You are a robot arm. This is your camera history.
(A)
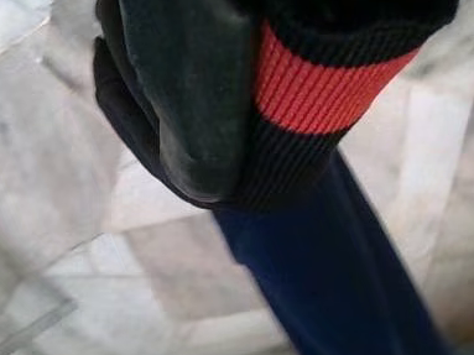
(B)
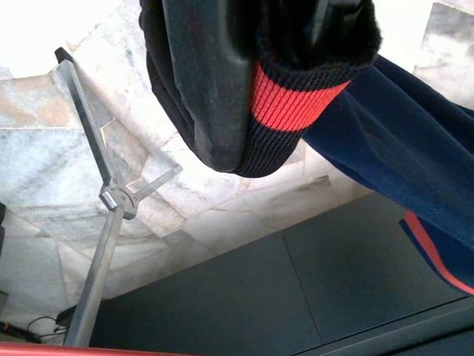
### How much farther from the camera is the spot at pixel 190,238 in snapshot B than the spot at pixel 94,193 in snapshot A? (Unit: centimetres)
33.4 centimetres

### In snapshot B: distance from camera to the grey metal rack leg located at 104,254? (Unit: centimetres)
46.7 centimetres

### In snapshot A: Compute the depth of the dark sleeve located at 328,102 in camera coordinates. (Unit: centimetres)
6.1 centimetres

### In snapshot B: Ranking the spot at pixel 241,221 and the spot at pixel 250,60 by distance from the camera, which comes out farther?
the spot at pixel 241,221

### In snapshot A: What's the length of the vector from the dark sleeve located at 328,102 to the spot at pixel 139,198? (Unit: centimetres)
79.1 centimetres

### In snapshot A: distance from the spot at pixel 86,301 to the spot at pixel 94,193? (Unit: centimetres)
23.1 centimetres

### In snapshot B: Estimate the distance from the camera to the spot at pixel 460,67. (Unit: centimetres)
86.1 centimetres

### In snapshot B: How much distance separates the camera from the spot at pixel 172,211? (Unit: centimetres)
103.4 centimetres

